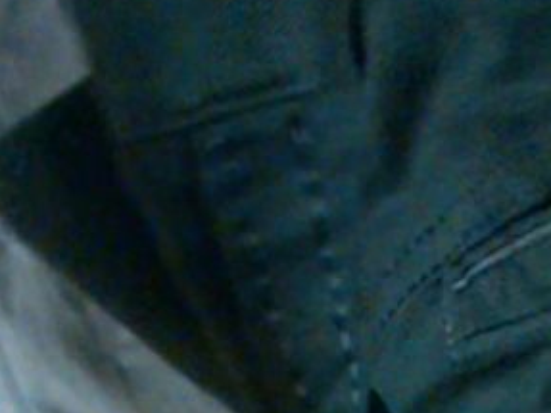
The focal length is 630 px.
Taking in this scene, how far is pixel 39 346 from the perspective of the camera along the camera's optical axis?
177mm

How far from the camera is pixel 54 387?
0.578 ft

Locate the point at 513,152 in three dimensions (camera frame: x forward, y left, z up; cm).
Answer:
(22.8, -9.0, 2.0)

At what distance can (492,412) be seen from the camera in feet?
0.80

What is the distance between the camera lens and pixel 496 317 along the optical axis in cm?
23.5

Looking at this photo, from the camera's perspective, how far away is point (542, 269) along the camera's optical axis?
9.31 inches

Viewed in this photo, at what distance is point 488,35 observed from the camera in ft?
0.71

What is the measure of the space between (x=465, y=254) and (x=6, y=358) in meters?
0.15

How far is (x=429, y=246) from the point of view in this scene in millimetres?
220

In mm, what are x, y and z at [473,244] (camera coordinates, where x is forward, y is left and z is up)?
(226, -74, -14)

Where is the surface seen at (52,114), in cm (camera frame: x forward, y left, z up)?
(17.4, 6.0, 2.5)

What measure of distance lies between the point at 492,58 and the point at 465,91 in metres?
0.02

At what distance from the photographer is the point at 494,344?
0.24 metres

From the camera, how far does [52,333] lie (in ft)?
0.58
